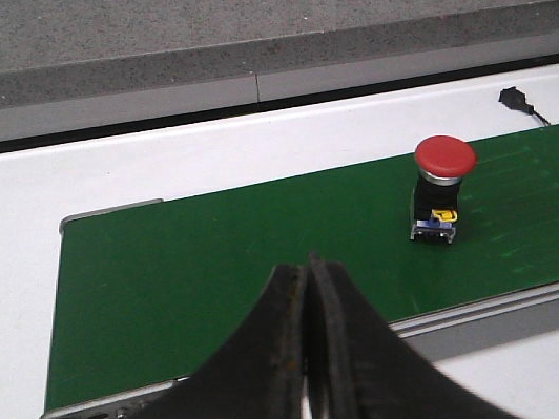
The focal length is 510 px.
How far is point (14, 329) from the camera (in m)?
0.414
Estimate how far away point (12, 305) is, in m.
0.429
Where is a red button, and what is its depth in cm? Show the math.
Position in the image: (444, 155)
Opposite edges: (415, 156), (476, 156)
Size in the image = 476 - 415 = 61 px
Physical size ~ 3.7 cm
Distance from the camera = focal length * physical size / size in the image = 510 * 3.7 / 61 = 30.9 cm
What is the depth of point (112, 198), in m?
0.511
